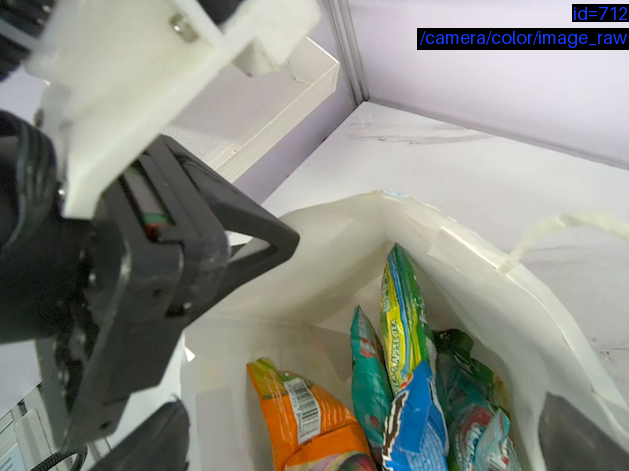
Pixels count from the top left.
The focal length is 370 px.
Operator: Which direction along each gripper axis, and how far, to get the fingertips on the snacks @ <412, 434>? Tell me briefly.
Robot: You'd move 32 millimeters to the right, 108 millimeters down and 65 millimeters forward.
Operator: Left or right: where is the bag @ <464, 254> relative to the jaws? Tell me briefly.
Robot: Right, as far as I can tell.
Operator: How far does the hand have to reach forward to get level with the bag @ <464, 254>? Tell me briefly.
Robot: 97 millimeters forward.
